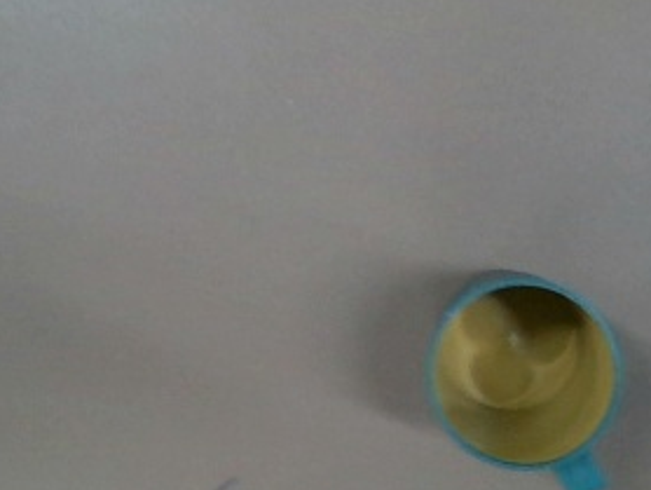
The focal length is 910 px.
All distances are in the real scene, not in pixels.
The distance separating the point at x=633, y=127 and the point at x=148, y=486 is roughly 33.3 centimeters.
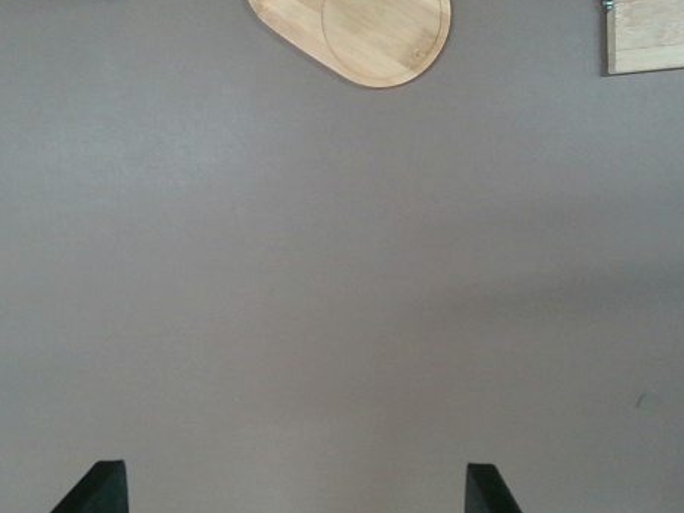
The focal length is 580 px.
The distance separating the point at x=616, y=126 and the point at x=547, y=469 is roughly 39.4 centimeters.
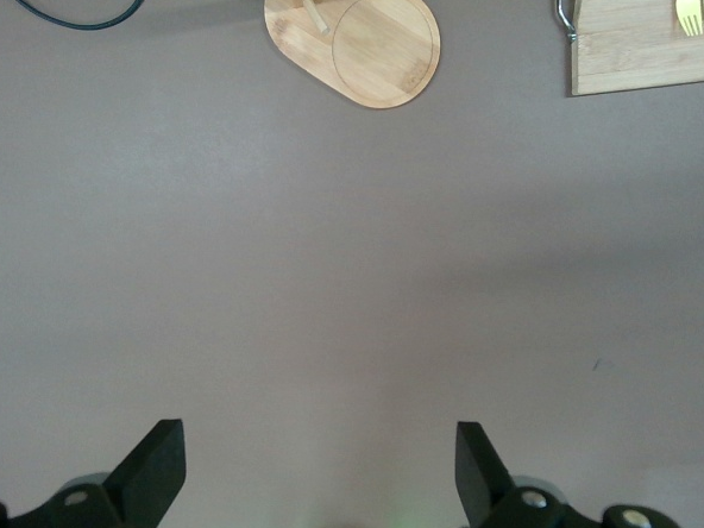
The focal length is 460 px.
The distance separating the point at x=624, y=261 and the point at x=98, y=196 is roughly 70.4 centimeters.
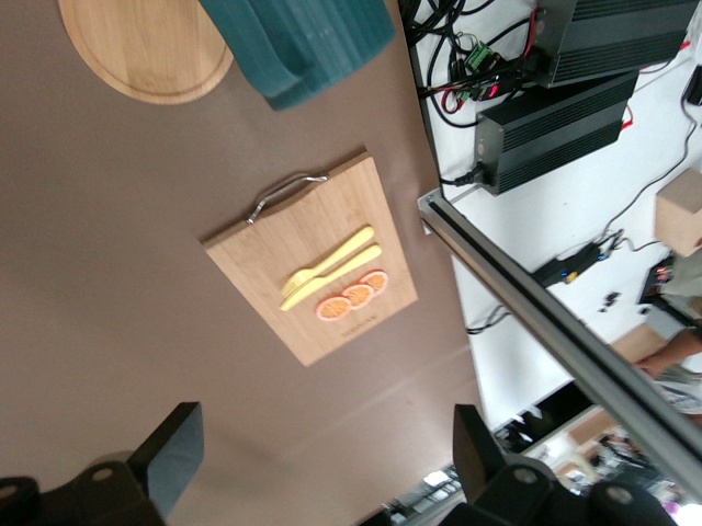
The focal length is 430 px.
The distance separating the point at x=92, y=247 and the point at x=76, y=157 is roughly 10.7 centimeters.
